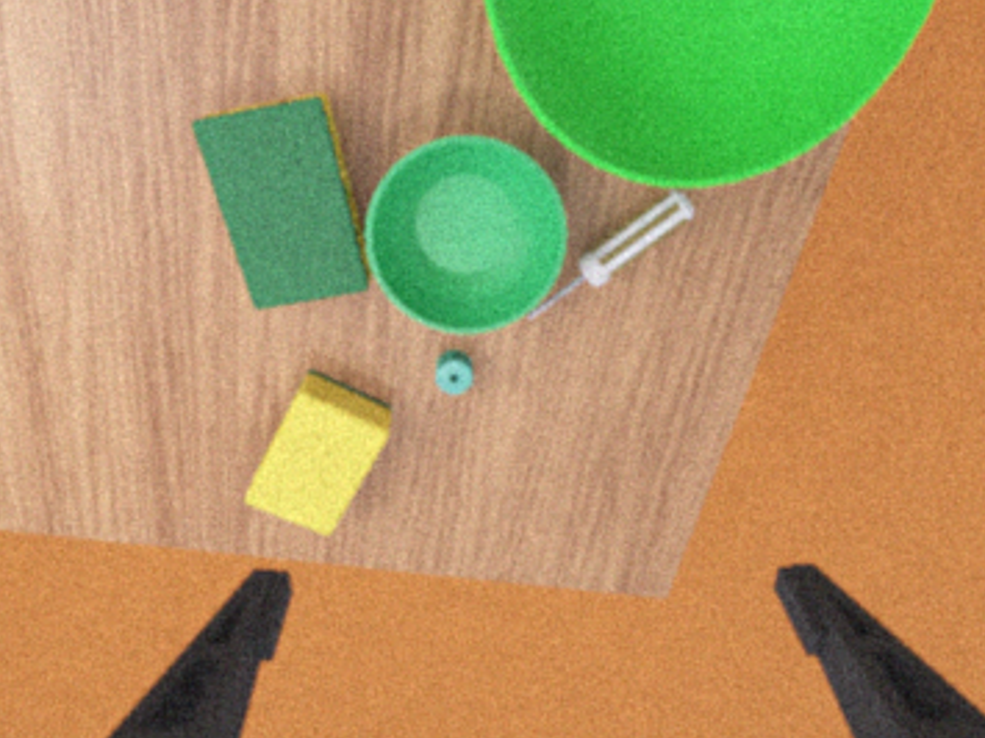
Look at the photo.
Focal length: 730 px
Operator: Quick check: fingertips to the sponge near (320, 453), along the approach axis, how far?
Robot: Close to 26.4 cm.
Operator: Should the hand be moved left or right to match up with the bowl near (464, 234)?
Robot: Pretty sure it's left.
Operator: fingers to the screwdriver near (628, 242) how far
Robot: Around 29.7 cm to the screwdriver near (628, 242).
